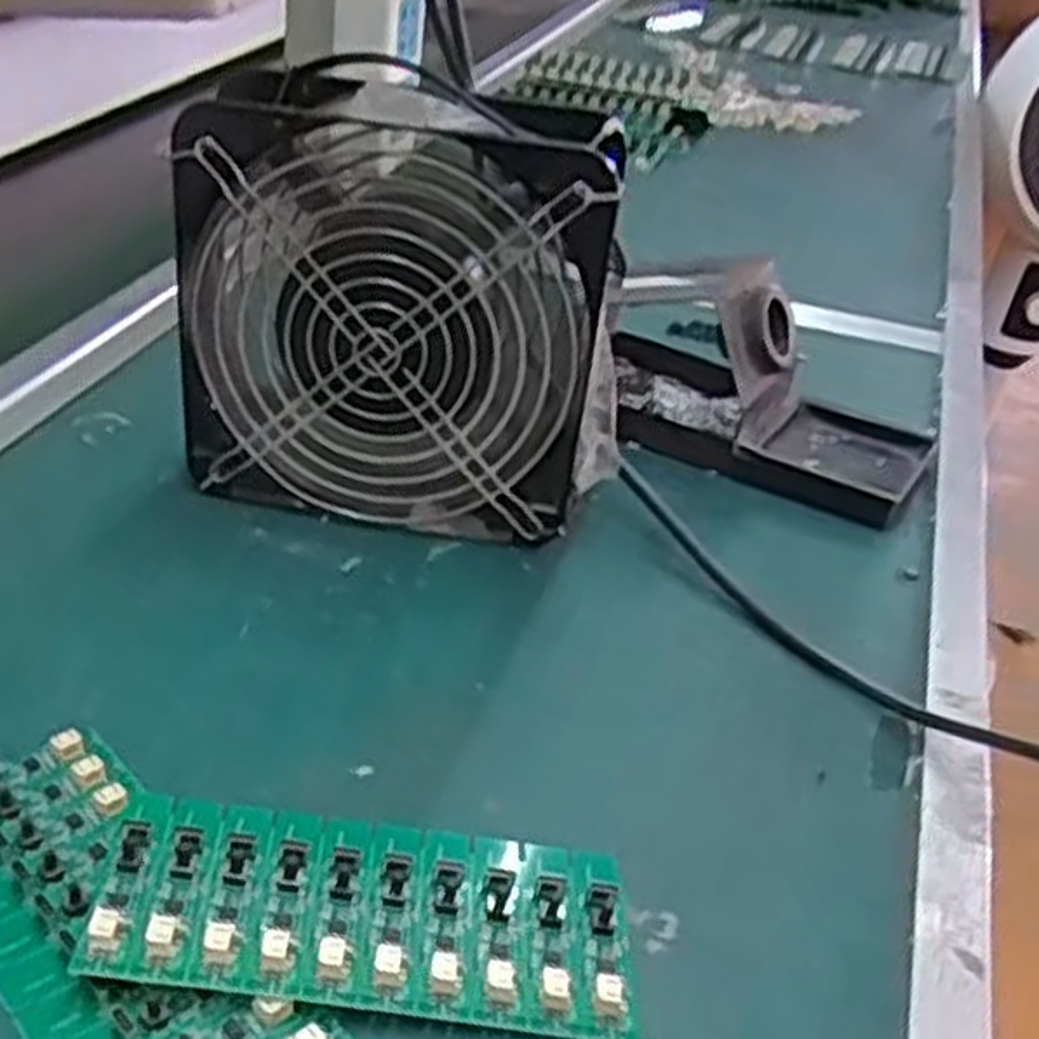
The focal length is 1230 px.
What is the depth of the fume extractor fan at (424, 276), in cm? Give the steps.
Edges: (396, 82), (396, 527)
True size ≈ 16.6 cm
Size in pixels = 527 - 82 = 445 px
Depth = focal length × true size / size in pixels = 1230 × 16.6 / 445 = 45.9 cm
